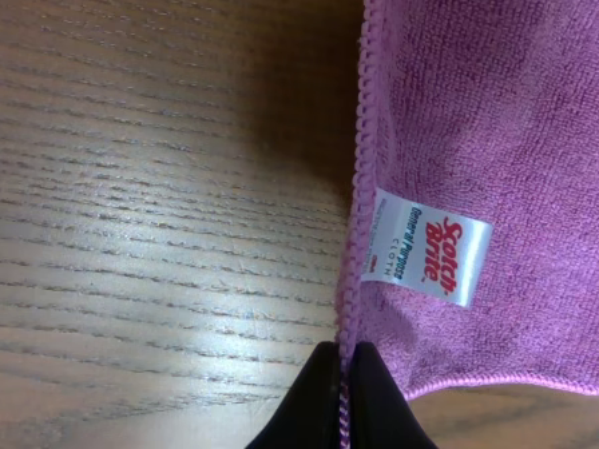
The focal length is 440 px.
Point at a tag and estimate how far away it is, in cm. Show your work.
Position in the image: (427, 241)
Opposite edges: (413, 288), (435, 209)
Size in the image = √((435 − 413)² + (288 − 209)²) = 82 px
Real size ≈ 2.6 cm
Depth = focal length × real size ÷ size in the image = 440 × 2.6 ÷ 82 = 14.0 cm
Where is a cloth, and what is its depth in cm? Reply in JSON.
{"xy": [563, 110], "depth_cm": 13.2}
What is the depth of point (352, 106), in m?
0.125
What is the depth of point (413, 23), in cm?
12.0
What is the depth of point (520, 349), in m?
0.151
